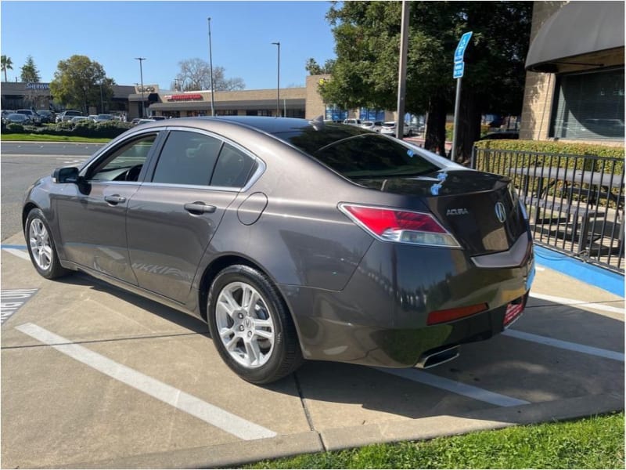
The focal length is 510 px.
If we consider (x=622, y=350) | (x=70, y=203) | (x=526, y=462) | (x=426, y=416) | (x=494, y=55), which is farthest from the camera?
(x=494, y=55)

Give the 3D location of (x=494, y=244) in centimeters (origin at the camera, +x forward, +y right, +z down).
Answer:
(288, 103, 5)

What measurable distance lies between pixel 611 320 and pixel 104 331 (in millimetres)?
4188

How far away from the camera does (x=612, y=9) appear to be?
8938 millimetres

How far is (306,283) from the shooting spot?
276 cm

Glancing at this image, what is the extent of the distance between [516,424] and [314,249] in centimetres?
144

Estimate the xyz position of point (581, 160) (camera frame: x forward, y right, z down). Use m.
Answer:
(10.11, 5.32, -1.47)

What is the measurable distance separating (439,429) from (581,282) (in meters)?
3.48

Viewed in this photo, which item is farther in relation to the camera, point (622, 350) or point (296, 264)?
point (622, 350)

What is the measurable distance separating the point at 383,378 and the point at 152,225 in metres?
1.94

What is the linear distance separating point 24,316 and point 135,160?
1626 millimetres

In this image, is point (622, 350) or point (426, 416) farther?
point (622, 350)

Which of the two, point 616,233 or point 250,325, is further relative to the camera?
point 616,233

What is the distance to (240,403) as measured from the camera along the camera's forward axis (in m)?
3.03

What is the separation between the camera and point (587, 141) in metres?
11.3

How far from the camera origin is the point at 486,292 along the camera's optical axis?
110 inches

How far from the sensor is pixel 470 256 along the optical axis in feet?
8.88

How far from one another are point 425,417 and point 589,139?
34.8 feet

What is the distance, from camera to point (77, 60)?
70.4m

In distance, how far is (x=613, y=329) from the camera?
13.6 ft

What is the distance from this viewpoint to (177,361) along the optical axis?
3551 mm

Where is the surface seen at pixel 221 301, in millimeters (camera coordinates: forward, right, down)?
(3283, -593, 432)

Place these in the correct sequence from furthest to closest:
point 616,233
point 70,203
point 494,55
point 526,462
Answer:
point 494,55
point 616,233
point 70,203
point 526,462
